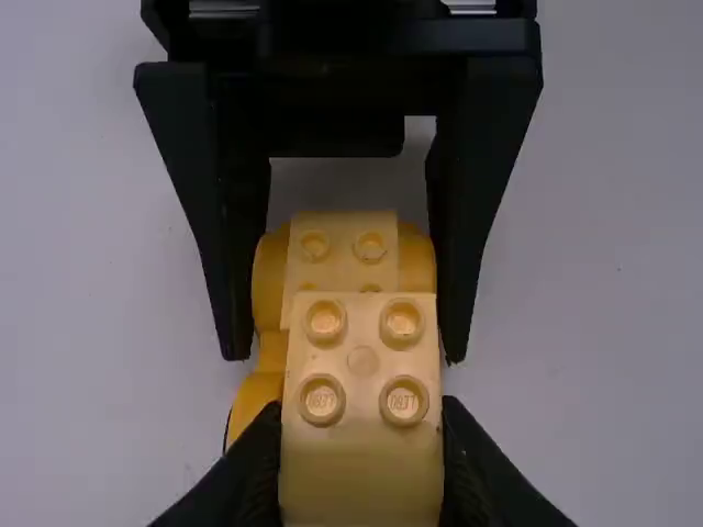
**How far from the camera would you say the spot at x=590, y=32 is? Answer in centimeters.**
23.4 centimeters

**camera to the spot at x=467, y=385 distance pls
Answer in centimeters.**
14.3 centimeters

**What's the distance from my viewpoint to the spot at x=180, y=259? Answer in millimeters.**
166 millimeters

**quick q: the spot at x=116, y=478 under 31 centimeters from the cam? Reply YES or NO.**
YES

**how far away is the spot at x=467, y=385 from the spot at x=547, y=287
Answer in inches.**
2.0 inches

